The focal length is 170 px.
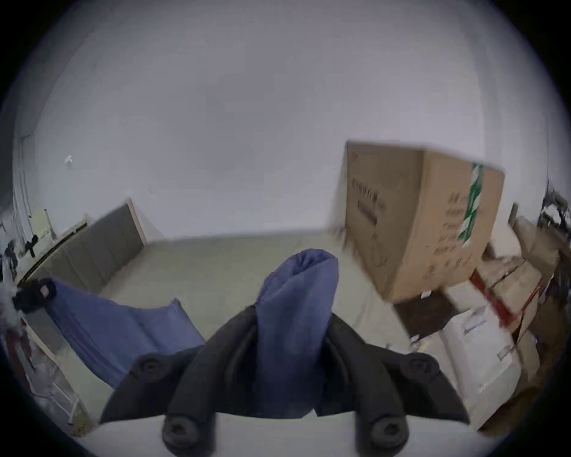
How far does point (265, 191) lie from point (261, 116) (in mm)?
421

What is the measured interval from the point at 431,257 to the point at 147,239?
5.684 feet

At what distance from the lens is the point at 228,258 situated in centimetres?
84.8

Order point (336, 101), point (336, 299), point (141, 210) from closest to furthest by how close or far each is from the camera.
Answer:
point (336, 299), point (336, 101), point (141, 210)

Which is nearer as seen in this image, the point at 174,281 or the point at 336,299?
the point at 336,299

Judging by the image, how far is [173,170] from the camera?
34.87 inches

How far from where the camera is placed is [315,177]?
92.1 centimetres

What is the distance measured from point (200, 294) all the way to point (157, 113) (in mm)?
1079

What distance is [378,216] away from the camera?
0.578m

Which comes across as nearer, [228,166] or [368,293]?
[368,293]

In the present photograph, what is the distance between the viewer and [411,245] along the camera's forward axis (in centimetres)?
39.9

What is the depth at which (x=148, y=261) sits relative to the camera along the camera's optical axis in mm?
861

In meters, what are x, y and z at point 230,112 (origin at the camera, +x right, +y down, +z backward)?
(-0.292, -0.615, -0.752)

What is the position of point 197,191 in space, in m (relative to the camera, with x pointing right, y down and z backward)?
(-0.536, -0.230, -0.951)

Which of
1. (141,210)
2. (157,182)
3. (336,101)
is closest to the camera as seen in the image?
(336,101)

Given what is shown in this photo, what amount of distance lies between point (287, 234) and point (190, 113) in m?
0.919

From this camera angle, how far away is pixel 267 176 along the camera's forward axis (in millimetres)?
921

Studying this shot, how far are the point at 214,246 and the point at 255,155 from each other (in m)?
0.578

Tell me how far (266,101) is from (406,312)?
1107 millimetres

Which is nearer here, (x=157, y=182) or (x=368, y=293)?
(x=368, y=293)

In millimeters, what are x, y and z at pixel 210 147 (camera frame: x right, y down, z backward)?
(-418, -455, -838)

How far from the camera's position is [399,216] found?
435mm

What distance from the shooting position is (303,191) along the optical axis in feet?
3.147
